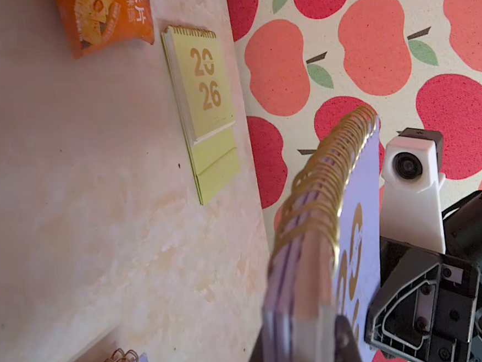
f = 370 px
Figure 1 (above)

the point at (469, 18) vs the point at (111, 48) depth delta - 237 millimetres
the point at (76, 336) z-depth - 303 millimetres
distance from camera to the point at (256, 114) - 776 millimetres
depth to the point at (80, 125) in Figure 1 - 322 millimetres
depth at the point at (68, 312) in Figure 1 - 299 millimetres
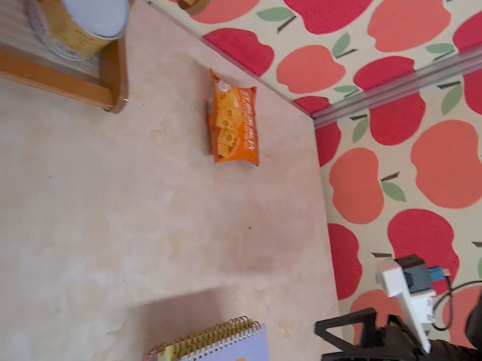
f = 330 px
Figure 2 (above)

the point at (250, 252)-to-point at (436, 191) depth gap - 230 millimetres
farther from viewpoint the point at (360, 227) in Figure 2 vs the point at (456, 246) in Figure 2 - the point at (360, 227) in Figure 2
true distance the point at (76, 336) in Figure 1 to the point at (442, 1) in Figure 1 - 718 millimetres
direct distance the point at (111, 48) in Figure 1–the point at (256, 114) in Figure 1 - 441 millimetres
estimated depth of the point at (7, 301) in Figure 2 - 257 millimetres
